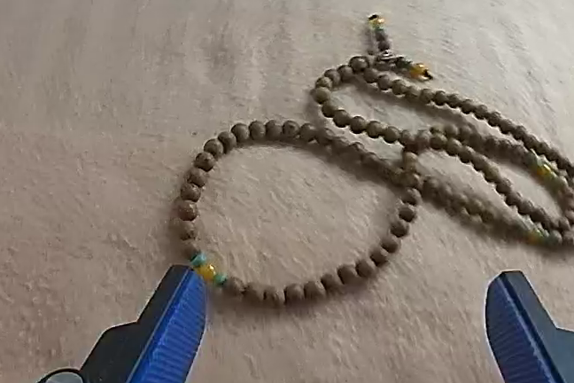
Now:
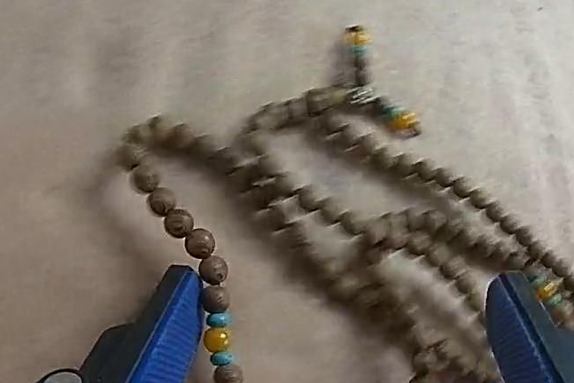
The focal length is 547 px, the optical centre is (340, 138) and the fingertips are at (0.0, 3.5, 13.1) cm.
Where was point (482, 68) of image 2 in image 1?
[468, 32]
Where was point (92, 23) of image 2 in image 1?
[197, 35]
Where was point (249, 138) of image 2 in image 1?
[319, 92]
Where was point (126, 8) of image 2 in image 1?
[216, 24]
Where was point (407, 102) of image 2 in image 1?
[419, 58]
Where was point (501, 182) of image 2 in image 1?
[496, 102]
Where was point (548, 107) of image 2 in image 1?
[523, 53]
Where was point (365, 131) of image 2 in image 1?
[394, 78]
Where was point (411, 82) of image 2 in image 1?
[419, 46]
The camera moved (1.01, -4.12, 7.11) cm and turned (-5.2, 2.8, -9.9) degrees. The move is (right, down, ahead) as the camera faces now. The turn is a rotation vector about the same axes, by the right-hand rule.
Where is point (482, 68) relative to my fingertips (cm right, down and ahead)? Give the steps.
In image 1: (468, 32)
Lens distortion: small
Corrected for the turn = (468, 32) rotated by (5.2, -2.8, 9.9) degrees = (463, 3)
Shift in y = 3 - 68 = -65 px
Pixels from centre = 3 - 138 = -135 px
Depth = (focal length * move down - pixels from centre * move ahead) / shift = (547 * (-4.12) - (-135) * 7.11) / (-65) = (-2253.64 - (-959.85)) / (-65) = -1293.79 / (-65) = 19.9 cm
Right of the camera ~ 5.3 cm
Down from the camera ~ -2.6 cm
Offset = (right, down, depth) - fingertips = (5.3, -2.6, 19.9) - (0.0, 3.5, 13.1) = (5.3, -6.1, 6.8) cm
Is that point where the fingertips would close? no
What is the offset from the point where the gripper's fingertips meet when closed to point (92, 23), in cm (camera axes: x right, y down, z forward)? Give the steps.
In image 1: (197, 35)
Lens distortion: too large to triangulate
Estimated depth ~ 14.0 cm
Right of the camera ~ -7.0 cm
Down from the camera ~ -3.2 cm
Offset = (right, down, depth) - fingertips = (-7.0, -3.2, 14.0) - (0.0, 3.5, 13.1) = (-7.0, -6.7, 0.9) cm
Is that point where the fingertips would close? no
